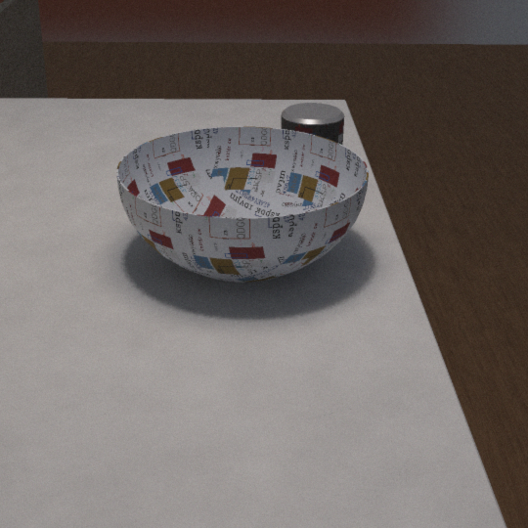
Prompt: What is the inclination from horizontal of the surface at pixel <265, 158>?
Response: 72°

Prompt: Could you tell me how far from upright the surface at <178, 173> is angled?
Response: 26°

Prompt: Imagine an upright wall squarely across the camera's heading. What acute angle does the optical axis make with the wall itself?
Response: 62°

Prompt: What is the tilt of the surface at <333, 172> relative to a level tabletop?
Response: 73°

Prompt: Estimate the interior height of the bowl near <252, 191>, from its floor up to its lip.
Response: 9 centimetres

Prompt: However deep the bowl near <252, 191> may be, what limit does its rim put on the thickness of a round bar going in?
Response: 25 centimetres

